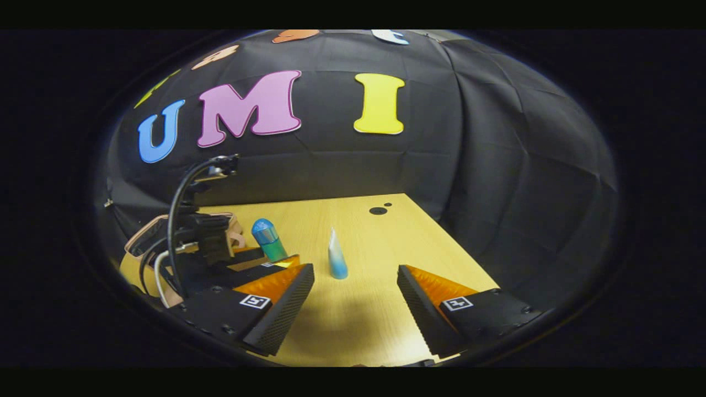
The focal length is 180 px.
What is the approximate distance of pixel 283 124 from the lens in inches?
17.70

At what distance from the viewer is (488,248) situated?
57.5cm

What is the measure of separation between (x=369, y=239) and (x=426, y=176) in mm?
399

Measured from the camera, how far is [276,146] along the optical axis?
48.3cm

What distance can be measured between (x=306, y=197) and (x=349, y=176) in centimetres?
17.7

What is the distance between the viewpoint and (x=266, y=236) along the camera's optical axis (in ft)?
0.829

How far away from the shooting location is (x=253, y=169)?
20.03 inches

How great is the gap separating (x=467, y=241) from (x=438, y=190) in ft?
0.980

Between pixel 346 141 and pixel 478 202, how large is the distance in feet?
1.894

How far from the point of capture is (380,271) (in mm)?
306

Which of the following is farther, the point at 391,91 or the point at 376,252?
the point at 391,91

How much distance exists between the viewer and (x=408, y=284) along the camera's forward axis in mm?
116

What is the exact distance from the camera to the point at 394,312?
214 mm

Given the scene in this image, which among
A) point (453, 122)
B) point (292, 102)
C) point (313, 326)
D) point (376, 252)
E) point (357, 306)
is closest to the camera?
point (313, 326)

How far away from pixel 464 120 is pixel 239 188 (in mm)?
933

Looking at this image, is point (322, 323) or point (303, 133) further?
point (303, 133)

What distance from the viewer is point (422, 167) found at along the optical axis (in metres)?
0.617

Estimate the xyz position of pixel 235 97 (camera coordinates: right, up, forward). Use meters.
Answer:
(-0.378, 0.380, 0.361)

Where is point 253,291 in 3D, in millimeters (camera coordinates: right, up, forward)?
(-64, -65, 86)

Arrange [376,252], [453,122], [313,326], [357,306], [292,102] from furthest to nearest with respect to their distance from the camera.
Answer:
[453,122], [292,102], [376,252], [357,306], [313,326]

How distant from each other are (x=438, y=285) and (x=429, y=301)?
2.1 cm

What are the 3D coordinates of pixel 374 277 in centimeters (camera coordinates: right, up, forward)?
(3.7, -15.4, 29.3)

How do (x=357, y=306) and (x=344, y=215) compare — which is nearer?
(x=357, y=306)
